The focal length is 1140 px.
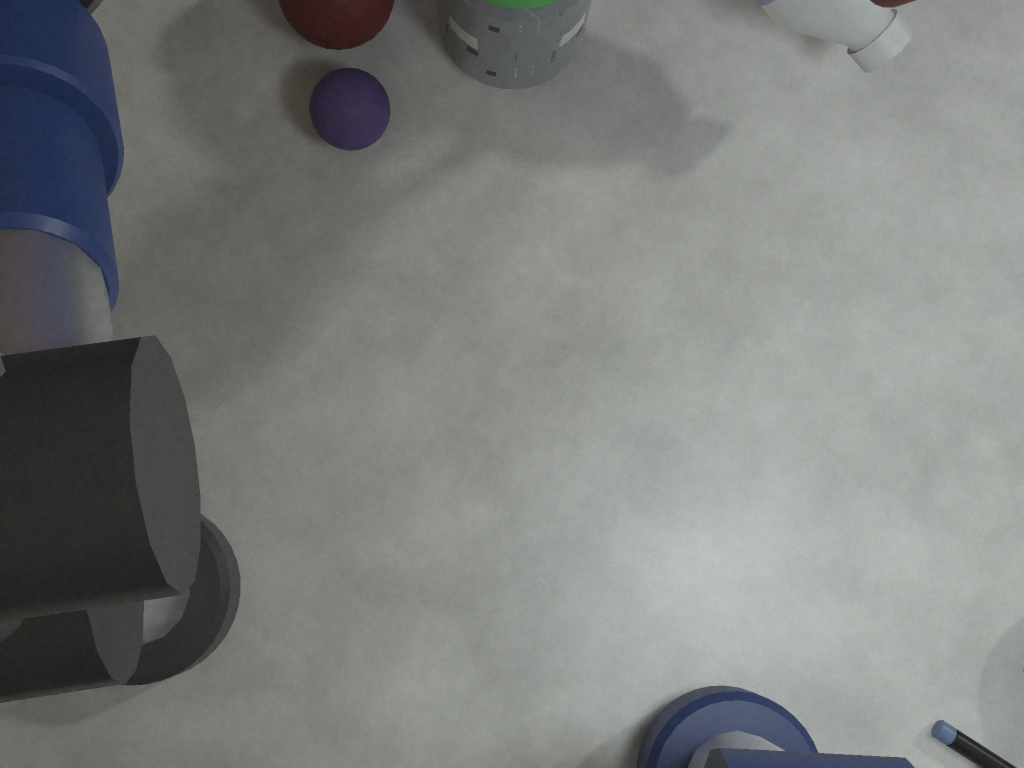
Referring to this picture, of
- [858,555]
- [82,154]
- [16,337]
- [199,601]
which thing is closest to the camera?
[16,337]

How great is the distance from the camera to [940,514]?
1.985 ft

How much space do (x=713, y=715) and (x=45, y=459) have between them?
381 millimetres

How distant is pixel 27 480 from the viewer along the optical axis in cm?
26.1

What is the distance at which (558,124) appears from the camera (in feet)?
2.067

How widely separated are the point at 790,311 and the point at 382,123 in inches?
9.49

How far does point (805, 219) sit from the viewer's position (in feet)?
2.060

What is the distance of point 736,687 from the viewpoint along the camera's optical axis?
1.902ft

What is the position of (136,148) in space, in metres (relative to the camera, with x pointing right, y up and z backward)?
(-0.204, 0.128, -0.617)

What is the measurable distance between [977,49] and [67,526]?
0.579 m

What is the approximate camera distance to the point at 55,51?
367 mm

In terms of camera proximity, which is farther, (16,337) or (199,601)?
(199,601)

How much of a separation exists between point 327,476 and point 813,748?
277 mm

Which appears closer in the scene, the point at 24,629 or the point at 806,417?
the point at 24,629

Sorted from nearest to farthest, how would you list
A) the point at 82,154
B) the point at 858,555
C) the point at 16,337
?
1. the point at 16,337
2. the point at 82,154
3. the point at 858,555

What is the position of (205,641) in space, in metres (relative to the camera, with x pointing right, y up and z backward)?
(-0.147, -0.123, -0.545)

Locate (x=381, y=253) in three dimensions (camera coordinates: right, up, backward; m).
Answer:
(-0.070, 0.070, -0.614)

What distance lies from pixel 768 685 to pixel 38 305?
1.388 feet

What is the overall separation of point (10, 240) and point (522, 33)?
0.314 metres

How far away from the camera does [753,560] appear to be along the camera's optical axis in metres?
0.597

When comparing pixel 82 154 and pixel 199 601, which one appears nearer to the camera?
pixel 82 154

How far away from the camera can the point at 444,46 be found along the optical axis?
0.627 m

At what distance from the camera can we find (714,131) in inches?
24.95
